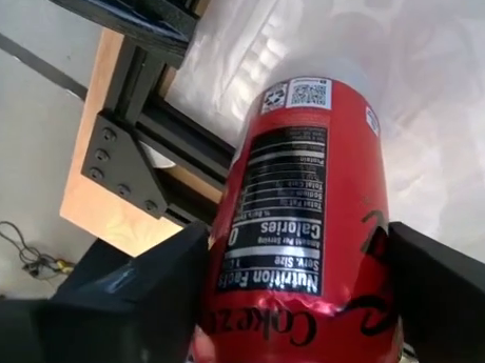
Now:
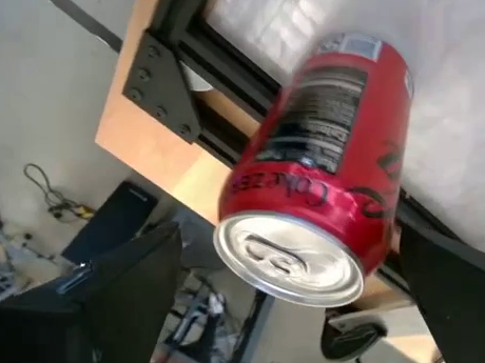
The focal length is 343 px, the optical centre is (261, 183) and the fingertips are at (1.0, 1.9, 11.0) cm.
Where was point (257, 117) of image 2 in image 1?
[220, 188]
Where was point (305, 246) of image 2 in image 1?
out of view
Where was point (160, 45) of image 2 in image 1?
[116, 127]
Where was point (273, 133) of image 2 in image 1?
[232, 241]
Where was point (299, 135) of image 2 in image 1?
[263, 243]
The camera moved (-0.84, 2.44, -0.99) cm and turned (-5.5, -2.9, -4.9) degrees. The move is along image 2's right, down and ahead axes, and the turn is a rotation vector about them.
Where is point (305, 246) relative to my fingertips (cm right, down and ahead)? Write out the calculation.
In image 1: out of view, so can't triangulate
Depth ~ 10.5 cm
Right of the camera = (x - centre x) * depth / focal length = (305 - 261) * 10.5 / 343 = 1.3 cm
Down from the camera = (y - centre y) * depth / focal length = (246 - 183) * 10.5 / 343 = 1.9 cm
From the fingertips = (right, down, depth) - fingertips = (1.3, 1.9, 10.5) - (1.0, 1.9, 11.0) = (0.3, 0.0, -0.5) cm
Between the fingers? yes
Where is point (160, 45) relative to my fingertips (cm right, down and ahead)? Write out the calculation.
In image 1: (116, 127)
Lens distortion: small
Without the rotation = (116, 127) rotated by (5.5, 2.9, 4.9) degrees = (140, 82)
Shift in y = 82 - 45 = 37 px
Pixels from centre = 82 - 183 = -101 px
Depth = (focal length * move down - pixels from centre * move ahead) / shift = (343 * 2.44 - (-101) * (-0.99)) / 37 = (836.92 - 99.99) / 37 = 736.93 / 37 = 19.9 cm
Right of the camera = (x - centre x) * depth / focal length = (160 - 261) * 19.9 / 343 = -5.9 cm
Down from the camera = (y - centre y) * depth / focal length = (45 - 183) * 19.9 / 343 = -8.0 cm
From the fingertips = (right, down, depth) - fingertips = (-5.9, -8.0, 19.9) - (1.0, 1.9, 11.0) = (-6.9, -9.9, 8.9) cm
Between the fingers? no
